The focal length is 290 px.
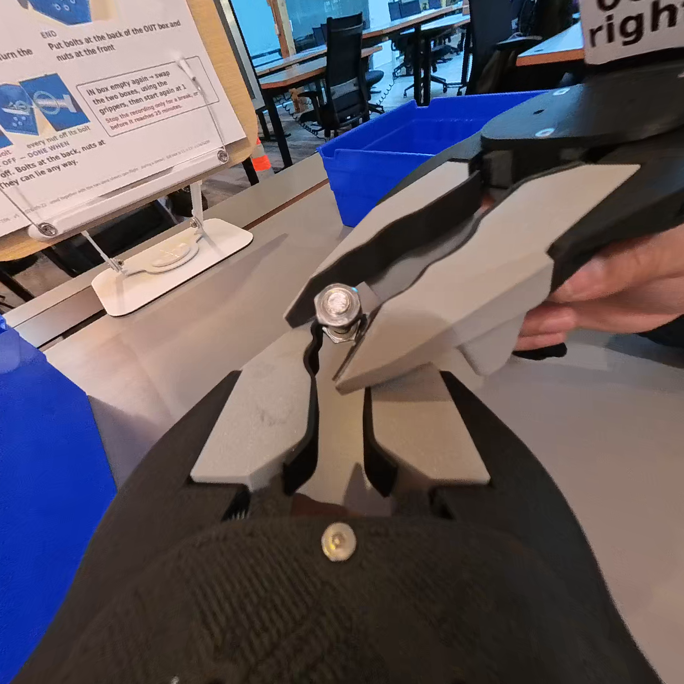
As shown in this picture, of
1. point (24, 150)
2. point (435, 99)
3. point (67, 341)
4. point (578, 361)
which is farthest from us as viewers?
point (435, 99)

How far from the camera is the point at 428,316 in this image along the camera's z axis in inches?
3.08

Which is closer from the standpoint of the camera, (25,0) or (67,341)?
(25,0)

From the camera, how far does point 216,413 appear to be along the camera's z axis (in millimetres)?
79

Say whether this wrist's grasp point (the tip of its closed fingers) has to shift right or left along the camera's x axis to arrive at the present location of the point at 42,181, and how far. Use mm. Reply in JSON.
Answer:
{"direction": "left", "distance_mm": 273}

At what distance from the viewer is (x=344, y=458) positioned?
0.647ft

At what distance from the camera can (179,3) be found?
11.30 inches

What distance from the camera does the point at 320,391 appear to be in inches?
9.37

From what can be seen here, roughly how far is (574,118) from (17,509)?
25.9 cm

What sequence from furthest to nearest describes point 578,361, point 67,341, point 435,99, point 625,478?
point 435,99 → point 67,341 → point 578,361 → point 625,478

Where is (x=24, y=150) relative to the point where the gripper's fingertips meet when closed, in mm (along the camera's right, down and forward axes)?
(-277, -152, 98)

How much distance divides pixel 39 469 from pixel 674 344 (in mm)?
370

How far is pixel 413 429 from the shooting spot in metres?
0.075

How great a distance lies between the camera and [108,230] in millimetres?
1346

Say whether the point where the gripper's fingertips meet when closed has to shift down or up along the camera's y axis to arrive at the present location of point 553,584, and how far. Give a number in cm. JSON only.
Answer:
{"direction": "down", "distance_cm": 5.4}

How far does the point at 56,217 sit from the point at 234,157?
7.93 inches

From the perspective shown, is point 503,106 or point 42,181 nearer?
point 42,181

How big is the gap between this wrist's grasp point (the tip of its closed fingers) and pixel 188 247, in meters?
0.400

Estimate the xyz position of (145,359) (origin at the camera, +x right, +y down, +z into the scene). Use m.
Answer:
(-0.208, 0.018, 0.305)

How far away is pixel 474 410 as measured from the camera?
0.080m

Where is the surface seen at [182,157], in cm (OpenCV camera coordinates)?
(-17.9, -20.7, 32.2)

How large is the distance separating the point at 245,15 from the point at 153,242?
270.80 inches

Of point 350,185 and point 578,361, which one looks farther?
point 350,185

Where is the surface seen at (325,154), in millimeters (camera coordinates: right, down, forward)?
(-21, -237, 363)

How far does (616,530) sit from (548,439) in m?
0.050

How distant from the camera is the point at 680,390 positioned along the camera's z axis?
0.186 meters

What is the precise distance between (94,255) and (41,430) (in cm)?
164.2
